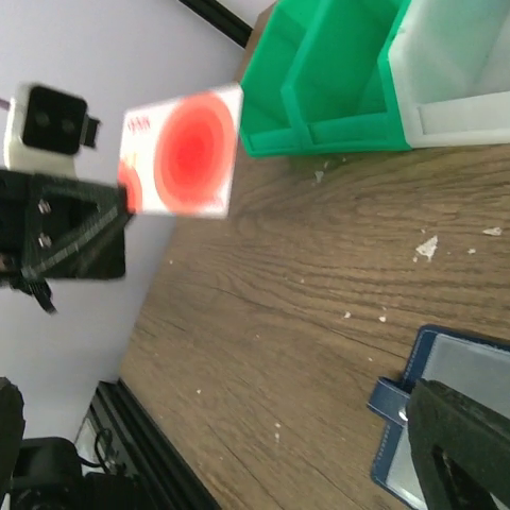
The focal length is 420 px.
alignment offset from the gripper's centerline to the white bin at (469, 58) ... Right by 18.1 centimetres / up by 7.4 centimetres.
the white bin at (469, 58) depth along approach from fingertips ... 25.5 centimetres.
